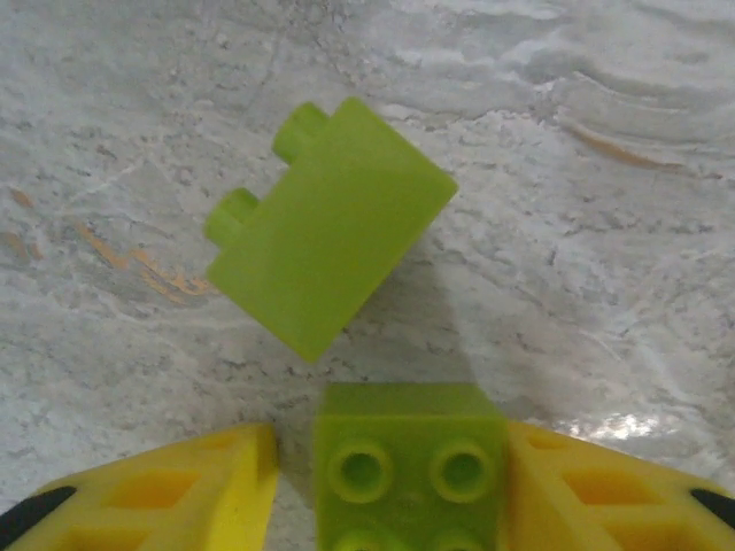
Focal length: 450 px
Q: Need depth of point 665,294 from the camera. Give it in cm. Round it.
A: It's 9 cm away.
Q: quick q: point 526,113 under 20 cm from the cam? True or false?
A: True
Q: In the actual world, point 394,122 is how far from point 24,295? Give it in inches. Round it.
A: That's roughly 3 in.
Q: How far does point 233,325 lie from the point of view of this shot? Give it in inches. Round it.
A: 4 in.
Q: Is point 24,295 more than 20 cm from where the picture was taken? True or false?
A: False
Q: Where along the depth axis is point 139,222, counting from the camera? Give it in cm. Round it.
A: Around 9 cm.
